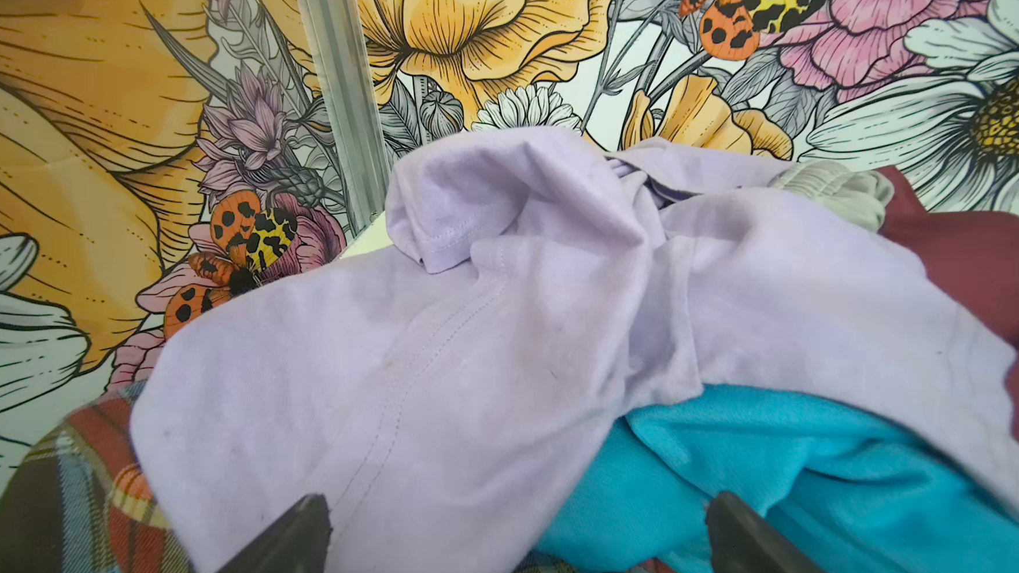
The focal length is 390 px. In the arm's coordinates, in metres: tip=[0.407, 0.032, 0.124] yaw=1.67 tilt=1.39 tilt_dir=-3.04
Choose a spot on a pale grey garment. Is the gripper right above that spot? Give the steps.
Pale grey garment: at (419, 382)
Spot straight below the gripper: (516, 567)
Error right in the picture ≈ -0.034 m
Error up in the picture ≈ 0.051 m
Picture right, in the arm's axes = (cos(yaw), sin(yaw)) = (cos(1.67), sin(1.67)) = (-0.099, 0.995)
Picture up, in the arm's axes = (-sin(yaw), cos(yaw)) = (-0.995, -0.099)
Move = error right × picture right + error up × picture up = -0.034 × (-0.099, 0.995) + 0.051 × (-0.995, -0.099) = (-0.047, -0.039) m
Target = tip + move = (0.407, 0.032) + (-0.047, -0.039) = (0.360, -0.007) m
Length of the move = √((-0.047)² + (-0.039)²) = 0.061 m
Lined up (within 0.02 m)? 0.061 ≥ 0.02, so no
